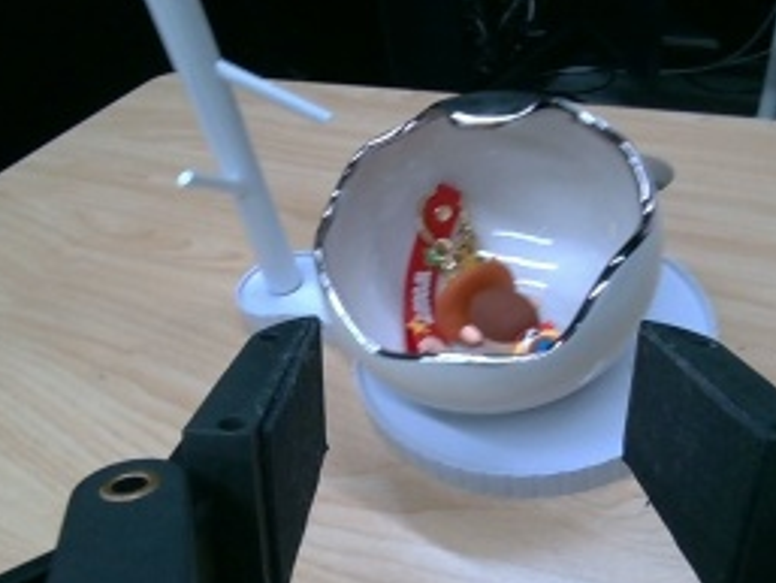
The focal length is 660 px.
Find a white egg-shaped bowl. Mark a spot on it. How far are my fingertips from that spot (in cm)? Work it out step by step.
Where the fingertips would meet: pixel (475, 397), depth ≈ 11.2 cm
White egg-shaped bowl: pixel (548, 173), depth ≈ 29.2 cm
Forward = object depth - fingertip depth = 29.2 - 11.2 = 18.0 cm
Right of the fingertips ≈ 4.7 cm
Down from the fingertips ≈ -8.6 cm
Straight-line distance = sqrt(forward^2 + right^2 + down^2) = sqrt(18.0^2 + 4.7^2 + (-8.6)^2) = 20.5 cm
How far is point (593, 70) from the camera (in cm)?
196.0
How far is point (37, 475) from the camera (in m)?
0.33
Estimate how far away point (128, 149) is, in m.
0.59
